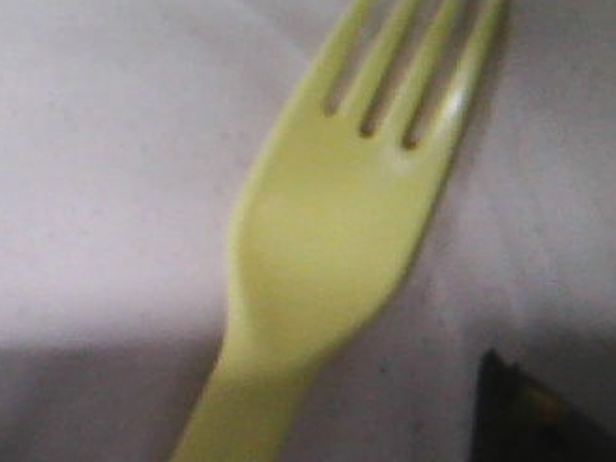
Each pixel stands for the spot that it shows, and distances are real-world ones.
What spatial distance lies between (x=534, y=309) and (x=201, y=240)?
4.7 centimetres

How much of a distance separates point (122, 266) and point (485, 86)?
5.8 centimetres

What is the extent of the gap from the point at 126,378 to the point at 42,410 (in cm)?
1.3

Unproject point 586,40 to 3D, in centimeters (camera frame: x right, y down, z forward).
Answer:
(3.4, -2.4, 12.0)

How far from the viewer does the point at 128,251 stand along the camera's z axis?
13.6 cm

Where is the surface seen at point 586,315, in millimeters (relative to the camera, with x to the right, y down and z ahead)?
(35, 11, 124)

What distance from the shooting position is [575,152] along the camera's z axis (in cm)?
12.4

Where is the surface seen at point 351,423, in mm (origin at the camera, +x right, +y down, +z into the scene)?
(6, 27, 132)

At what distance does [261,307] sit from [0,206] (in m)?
0.04

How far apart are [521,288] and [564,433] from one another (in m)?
0.03

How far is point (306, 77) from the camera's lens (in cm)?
12.9

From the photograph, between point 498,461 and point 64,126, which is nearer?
point 498,461

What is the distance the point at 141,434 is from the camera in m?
0.13

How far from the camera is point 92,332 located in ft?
0.44

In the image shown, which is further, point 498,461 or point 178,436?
point 178,436

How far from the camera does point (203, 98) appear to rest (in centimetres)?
13.8

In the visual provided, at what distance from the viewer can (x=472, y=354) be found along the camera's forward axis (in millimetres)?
132

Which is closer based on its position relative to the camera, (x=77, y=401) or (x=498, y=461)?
(x=498, y=461)

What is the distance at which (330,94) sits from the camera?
13.0 cm

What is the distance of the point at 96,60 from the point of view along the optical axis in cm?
13.8

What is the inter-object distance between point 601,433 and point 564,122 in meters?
0.04
